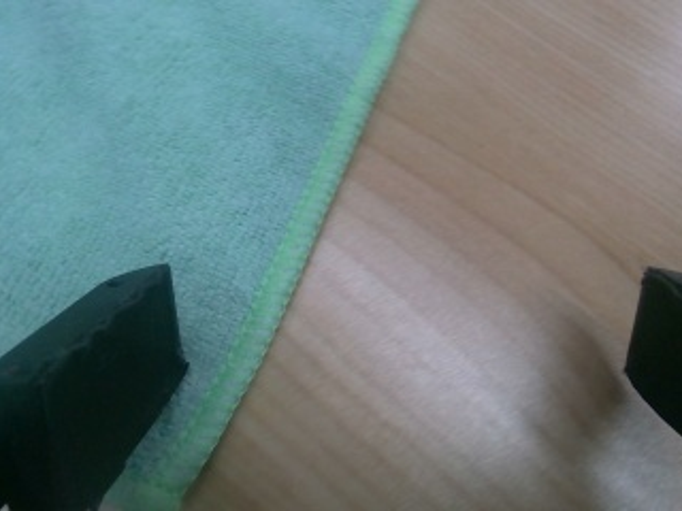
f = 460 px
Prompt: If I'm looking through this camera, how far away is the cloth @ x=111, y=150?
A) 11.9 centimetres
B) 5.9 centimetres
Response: A

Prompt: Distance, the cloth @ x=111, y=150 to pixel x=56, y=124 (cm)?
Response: 1.7 centimetres

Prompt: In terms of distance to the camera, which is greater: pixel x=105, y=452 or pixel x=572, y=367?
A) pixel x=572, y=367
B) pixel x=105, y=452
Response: A

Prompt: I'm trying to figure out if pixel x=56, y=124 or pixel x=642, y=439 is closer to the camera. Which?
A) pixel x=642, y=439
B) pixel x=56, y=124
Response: A

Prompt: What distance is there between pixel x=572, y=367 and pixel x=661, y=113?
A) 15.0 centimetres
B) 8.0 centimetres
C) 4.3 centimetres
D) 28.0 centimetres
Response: B

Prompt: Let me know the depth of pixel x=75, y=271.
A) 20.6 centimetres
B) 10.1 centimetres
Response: B

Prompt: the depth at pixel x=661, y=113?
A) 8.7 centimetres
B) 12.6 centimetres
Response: B

